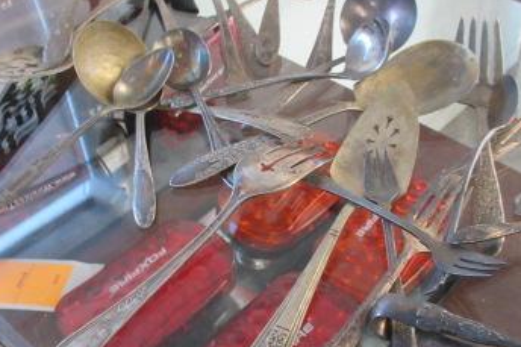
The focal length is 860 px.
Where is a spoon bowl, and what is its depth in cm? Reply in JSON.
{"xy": [426, 75], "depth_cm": 56.9}
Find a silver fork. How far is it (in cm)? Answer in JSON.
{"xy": [243, 188], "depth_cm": 50.2}
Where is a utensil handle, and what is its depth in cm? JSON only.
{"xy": [129, 303], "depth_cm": 45.6}
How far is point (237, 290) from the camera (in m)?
0.483
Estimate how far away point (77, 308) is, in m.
0.465
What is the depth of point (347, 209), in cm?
50.3
